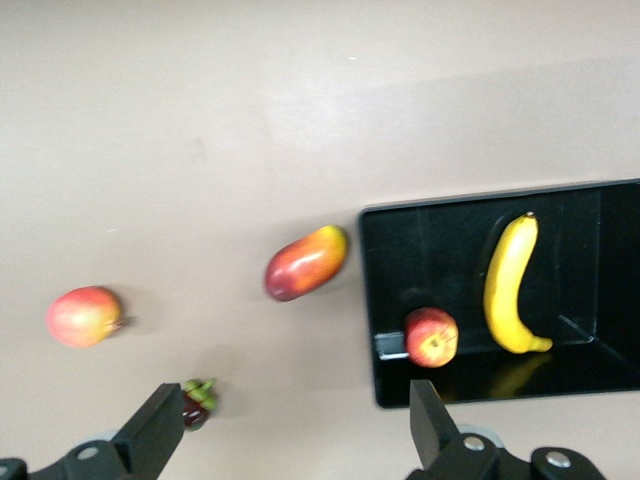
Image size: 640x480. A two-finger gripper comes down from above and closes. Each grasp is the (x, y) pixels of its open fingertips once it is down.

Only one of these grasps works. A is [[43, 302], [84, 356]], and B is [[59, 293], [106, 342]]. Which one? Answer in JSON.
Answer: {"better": "B", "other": "slips"}

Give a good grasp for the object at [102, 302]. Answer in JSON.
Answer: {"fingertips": [[64, 288], [106, 343]]}

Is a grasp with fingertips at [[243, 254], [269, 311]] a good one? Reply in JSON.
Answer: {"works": false, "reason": "misses"}

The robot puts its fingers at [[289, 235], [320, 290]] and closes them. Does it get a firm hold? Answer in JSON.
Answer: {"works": true}

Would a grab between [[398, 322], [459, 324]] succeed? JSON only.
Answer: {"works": true}

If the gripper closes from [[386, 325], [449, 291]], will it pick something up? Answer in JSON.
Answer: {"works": false, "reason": "slips"}

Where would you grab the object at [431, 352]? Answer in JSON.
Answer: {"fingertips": [[397, 346], [461, 319]]}

